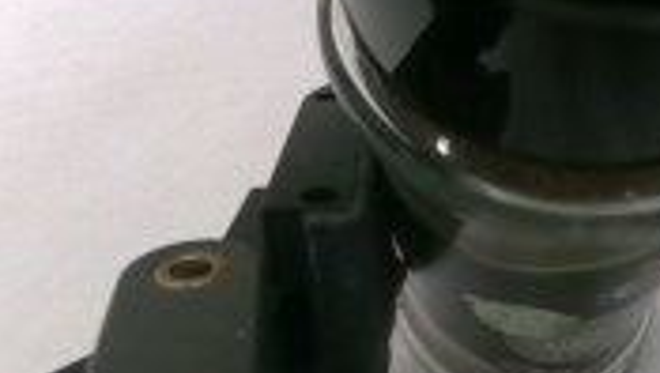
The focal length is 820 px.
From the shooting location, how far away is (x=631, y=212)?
51 mm

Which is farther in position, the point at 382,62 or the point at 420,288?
the point at 420,288

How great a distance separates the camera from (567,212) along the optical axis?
2.05 inches

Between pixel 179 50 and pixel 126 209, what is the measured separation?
0.111 feet

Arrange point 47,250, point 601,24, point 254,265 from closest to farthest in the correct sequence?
point 601,24 < point 254,265 < point 47,250

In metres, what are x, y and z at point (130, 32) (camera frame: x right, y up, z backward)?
(-0.037, 0.030, -0.170)

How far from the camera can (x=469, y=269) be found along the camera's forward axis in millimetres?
68

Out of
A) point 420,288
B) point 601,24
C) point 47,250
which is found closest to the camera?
point 601,24

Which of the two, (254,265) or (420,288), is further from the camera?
(420,288)

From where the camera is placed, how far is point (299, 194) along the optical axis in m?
0.063

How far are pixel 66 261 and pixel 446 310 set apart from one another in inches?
3.37

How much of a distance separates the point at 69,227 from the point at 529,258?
0.359ft

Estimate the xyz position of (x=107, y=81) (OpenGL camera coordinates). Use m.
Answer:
(-0.040, 0.020, -0.165)

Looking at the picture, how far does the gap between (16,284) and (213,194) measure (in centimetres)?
3.5

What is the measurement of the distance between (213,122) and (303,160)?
9.2cm

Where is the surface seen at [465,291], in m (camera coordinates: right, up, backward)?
(0.012, -0.010, -0.074)

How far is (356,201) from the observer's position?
61mm

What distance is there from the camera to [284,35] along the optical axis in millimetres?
164

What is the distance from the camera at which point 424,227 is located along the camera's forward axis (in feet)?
0.218

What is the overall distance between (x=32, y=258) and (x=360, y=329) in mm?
103

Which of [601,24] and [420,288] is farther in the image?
[420,288]

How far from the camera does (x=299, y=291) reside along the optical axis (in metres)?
0.061

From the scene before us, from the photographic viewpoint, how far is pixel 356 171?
66mm
